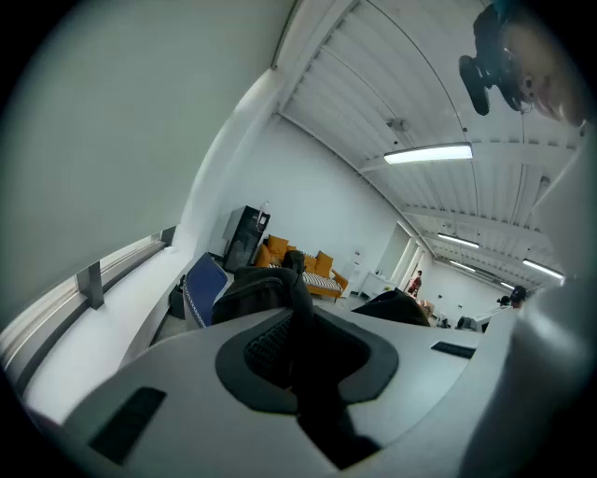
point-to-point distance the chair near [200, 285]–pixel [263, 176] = 2.01 m
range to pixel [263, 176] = 2.11 m
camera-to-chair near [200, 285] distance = 0.49 m
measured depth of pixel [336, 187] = 2.60 m
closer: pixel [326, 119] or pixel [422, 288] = pixel [326, 119]
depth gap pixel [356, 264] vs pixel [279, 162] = 0.81 m
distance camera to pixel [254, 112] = 1.03 m
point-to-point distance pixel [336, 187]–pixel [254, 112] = 1.96 m
